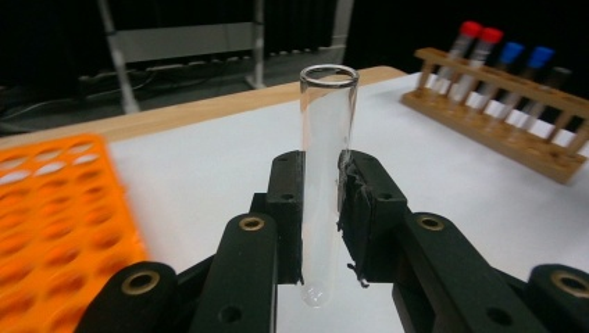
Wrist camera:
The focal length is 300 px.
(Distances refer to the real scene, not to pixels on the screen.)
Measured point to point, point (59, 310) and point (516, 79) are 488mm apart.
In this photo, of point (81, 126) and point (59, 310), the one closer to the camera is point (59, 310).
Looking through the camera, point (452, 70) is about 422mm away.
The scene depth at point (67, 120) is 1472mm.
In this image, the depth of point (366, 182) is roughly 83mm.
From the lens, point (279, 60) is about 2371mm away.
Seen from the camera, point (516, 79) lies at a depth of 374mm.
